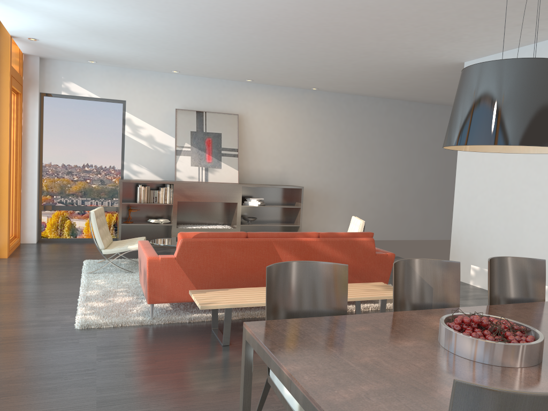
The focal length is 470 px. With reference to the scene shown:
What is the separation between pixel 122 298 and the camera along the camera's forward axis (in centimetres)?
500

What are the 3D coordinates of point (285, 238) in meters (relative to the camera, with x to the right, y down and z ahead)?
(0.11, 0.37, 4.61)

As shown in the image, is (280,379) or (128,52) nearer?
(280,379)

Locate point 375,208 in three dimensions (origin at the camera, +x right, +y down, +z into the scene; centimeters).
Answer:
(226, 16, 1058)

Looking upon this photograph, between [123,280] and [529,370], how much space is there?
475 centimetres

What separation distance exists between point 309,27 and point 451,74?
10.7 ft

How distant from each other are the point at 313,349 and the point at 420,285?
113cm

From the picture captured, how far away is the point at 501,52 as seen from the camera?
6211mm

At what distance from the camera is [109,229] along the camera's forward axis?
8.73 metres

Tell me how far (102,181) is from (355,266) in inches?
216

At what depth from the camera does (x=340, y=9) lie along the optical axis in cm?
492

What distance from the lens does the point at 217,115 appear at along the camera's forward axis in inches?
356

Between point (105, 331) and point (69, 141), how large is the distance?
17.3 feet

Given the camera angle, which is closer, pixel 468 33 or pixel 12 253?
pixel 468 33

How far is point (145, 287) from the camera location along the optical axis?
4.45 m

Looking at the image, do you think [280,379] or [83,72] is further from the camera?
[83,72]

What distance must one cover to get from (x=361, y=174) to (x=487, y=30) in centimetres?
523

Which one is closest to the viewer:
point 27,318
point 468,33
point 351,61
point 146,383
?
point 146,383

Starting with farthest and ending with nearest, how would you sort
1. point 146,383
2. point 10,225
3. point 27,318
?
point 10,225 → point 27,318 → point 146,383

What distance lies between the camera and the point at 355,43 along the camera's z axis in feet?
20.2

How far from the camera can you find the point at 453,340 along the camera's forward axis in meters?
2.05

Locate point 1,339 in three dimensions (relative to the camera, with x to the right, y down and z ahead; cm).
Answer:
(-217, 110, 379)

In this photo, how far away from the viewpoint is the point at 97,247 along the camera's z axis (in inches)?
236
